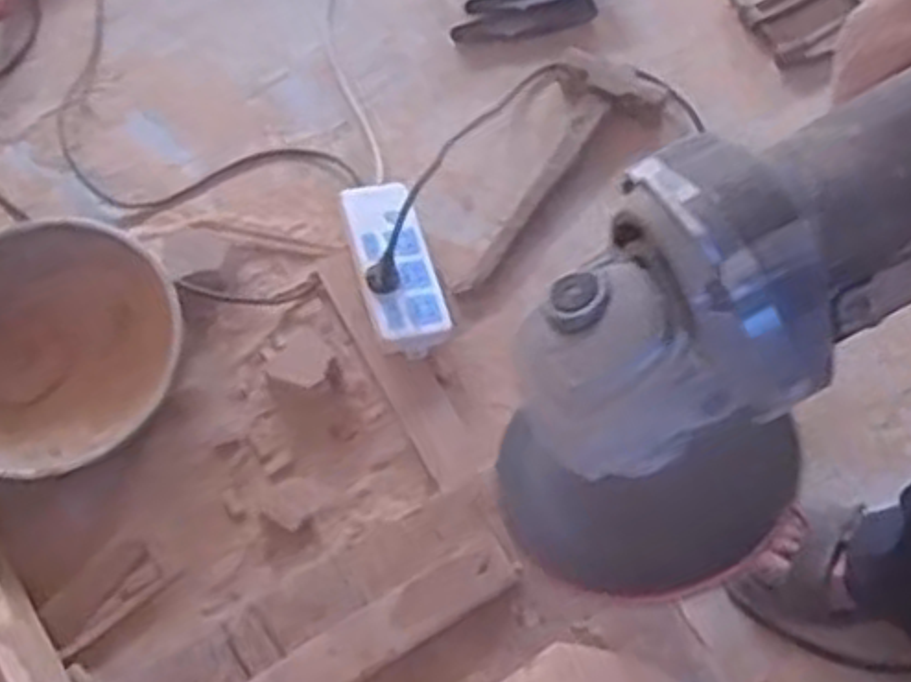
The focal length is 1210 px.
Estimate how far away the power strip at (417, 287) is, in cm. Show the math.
Edges: (367, 186), (423, 354)
Real span: about 18.3 cm
Span in pixels = sqrt((423 - 367)^2 + (354 - 186)^2) = 177 px
Distance = focal length * real span / span in pixels = 1210 * 18.3 / 177 = 125.1 cm
